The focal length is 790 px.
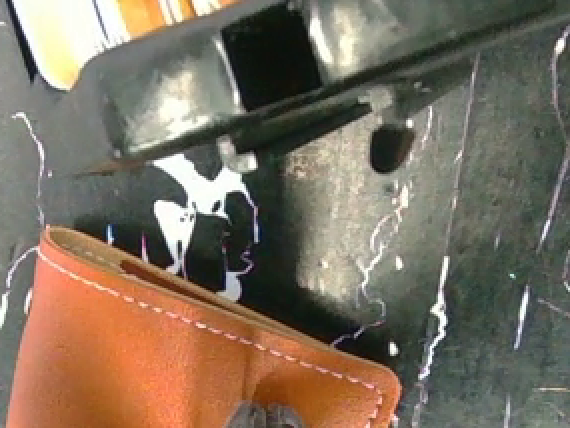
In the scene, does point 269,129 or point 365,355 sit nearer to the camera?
point 269,129

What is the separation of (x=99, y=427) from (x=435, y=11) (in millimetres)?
125

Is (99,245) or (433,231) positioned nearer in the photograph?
(433,231)

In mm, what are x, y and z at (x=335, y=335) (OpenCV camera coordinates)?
(10, 24, 153)

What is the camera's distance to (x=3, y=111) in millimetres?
166

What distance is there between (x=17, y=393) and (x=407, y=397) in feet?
0.276

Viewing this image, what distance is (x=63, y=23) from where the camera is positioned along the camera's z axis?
0.095 metres

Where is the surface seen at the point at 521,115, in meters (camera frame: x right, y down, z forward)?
(0.039, -0.016, 0.134)

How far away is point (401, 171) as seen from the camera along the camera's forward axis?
142 mm

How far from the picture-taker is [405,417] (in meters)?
0.152

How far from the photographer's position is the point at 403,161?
14.2 centimetres

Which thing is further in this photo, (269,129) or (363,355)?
(363,355)

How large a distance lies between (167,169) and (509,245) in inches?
2.62

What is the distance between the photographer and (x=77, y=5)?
9.4cm

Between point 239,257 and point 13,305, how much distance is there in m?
0.058

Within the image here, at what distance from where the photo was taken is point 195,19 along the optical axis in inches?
2.59

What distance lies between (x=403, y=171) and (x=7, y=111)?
0.083 metres

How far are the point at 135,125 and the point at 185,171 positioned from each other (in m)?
0.086

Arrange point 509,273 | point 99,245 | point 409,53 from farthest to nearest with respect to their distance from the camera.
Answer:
1. point 99,245
2. point 509,273
3. point 409,53

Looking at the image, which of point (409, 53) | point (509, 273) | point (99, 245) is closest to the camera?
point (409, 53)

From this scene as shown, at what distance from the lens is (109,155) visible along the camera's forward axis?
0.074 metres

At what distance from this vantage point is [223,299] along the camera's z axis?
0.157m

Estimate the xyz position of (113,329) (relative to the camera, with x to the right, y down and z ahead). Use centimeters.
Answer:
(-3.4, 2.3, 15.1)
